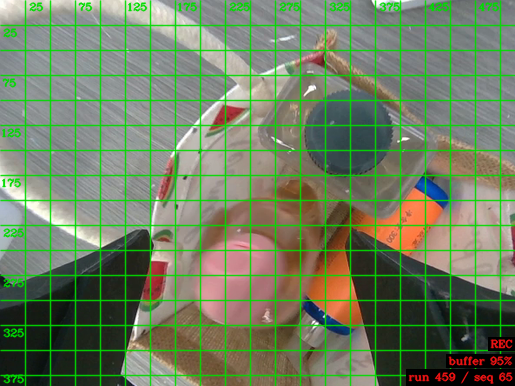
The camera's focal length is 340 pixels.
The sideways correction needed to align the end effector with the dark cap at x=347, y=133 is 4.0 centimeters right.
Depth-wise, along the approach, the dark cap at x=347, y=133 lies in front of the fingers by 2.3 centimeters.
